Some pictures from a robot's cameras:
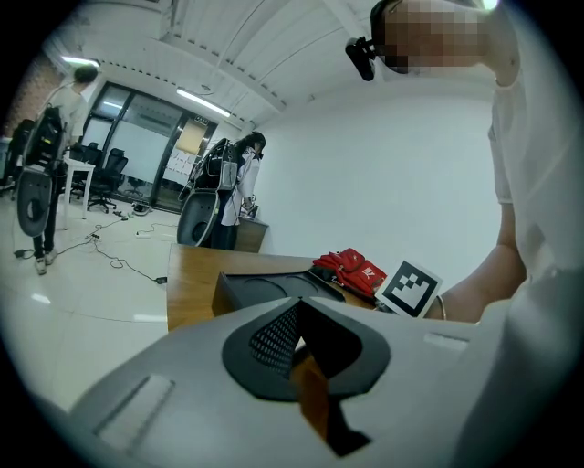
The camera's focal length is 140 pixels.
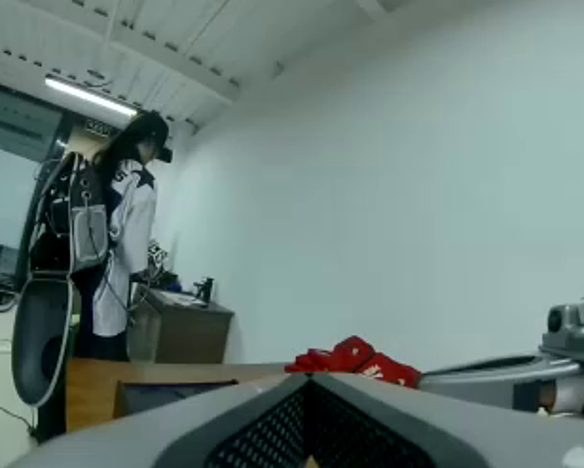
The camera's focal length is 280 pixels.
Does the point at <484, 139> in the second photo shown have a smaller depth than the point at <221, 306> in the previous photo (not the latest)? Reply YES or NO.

NO

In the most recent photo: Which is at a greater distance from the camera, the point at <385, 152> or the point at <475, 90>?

the point at <385, 152>

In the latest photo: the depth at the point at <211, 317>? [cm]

roughly 174.3 centimetres

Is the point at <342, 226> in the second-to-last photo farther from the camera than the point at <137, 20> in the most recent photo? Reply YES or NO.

NO

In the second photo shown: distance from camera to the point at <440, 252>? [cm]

roughly 100.3 centimetres

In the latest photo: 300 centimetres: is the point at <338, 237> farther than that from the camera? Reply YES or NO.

NO

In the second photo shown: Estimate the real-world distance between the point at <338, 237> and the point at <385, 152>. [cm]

roughly 47.5 centimetres

